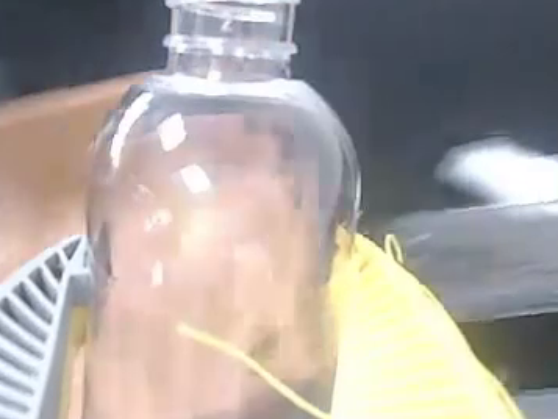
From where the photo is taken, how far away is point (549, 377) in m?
0.284

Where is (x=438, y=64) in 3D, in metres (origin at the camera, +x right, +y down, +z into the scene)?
(0.092, -0.084, 0.418)

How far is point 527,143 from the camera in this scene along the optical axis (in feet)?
1.220

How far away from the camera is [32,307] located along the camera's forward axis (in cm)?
10.6

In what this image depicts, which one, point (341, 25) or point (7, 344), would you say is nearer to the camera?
point (7, 344)

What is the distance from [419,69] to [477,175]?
8.8cm

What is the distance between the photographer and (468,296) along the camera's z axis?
26.7 cm

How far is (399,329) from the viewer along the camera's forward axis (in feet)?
0.355

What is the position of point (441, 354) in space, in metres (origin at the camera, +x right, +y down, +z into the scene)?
(0.022, 0.020, 0.103)

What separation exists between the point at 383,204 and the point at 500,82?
0.117 meters

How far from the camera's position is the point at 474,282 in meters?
0.272

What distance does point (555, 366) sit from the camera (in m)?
0.286

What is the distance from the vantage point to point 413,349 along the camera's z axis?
104 mm

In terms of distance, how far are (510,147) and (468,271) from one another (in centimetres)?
11.6

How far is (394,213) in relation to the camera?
1.119ft

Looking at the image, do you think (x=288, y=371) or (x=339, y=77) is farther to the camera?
(x=339, y=77)

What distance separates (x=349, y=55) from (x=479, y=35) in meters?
0.079

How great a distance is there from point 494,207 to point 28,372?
282mm

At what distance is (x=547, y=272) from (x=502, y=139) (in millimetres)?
112

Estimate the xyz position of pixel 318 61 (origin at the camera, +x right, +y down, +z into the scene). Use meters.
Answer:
(0.024, -0.088, 0.425)
